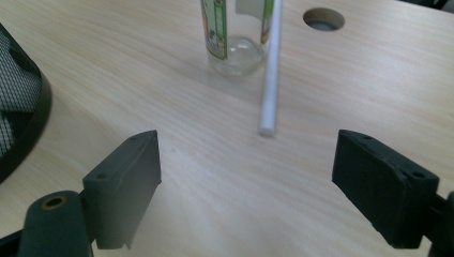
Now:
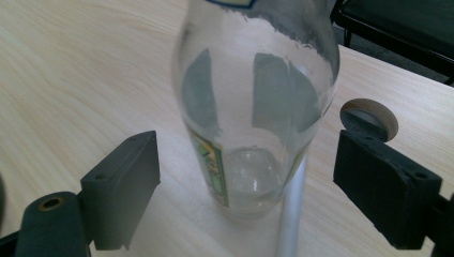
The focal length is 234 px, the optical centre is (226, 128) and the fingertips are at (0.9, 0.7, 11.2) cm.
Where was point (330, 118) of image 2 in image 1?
[293, 18]
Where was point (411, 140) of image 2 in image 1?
[354, 28]
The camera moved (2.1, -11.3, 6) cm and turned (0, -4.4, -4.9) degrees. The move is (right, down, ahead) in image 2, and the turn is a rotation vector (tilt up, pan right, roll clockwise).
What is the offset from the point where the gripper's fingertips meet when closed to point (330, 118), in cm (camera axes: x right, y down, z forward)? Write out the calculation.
Same point in image 1: (293, 18)
Lens distortion: small
With the camera's turn undone = (293, 18) rotated by (0, 4.4, 4.9) degrees = (322, 22)
Shift in y = 22 - 118 = -96 px
Pixels from centre = 22 - 128 = -106 px
Depth = (focal length × move down - pixels from centre × move ahead) / shift = (234 × (-11.3) - (-106) × 6) / (-96) = (-2644.2 - (-636)) / (-96) = -2008.2 / (-96) = 20.9 cm
Right of the camera = (x - centre x) × depth / focal length = (330 - 226) × 20.9 / 234 = 9.3 cm
Down from the camera = (y - centre y) × depth / focal length = (118 - 128) × 20.9 / 234 = -0.9 cm
Offset = (right, down, depth) - fingertips = (9.3, -0.9, 20.9) - (0.9, 0.7, 11.2) = (8.4, -1.6, 9.7) cm
Between the fingers? no
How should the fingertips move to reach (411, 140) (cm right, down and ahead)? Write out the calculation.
Same point in image 1: (354, 28)
Lens distortion: small
With the camera's turn undone = (354, 28) rotated by (0, 4.4, 4.9) degrees = (387, 36)
Shift in y = 36 - 140 = -104 px
Pixels from centre = 36 - 128 = -92 px
Depth = (focal length × move down - pixels from centre × move ahead) / shift = (234 × (-11.3) - (-92) × 6) / (-104) = (-2644.2 - (-552)) / (-104) = -2092.2 / (-104) = 20.1 cm
Right of the camera ≈ 16.1 cm
Down from the camera ≈ 1.1 cm
Offset = (right, down, depth) - fingertips = (16.1, 1.1, 20.1) - (0.9, 0.7, 11.2) = (15.2, 0.4, 8.9) cm
Between the fingers? no
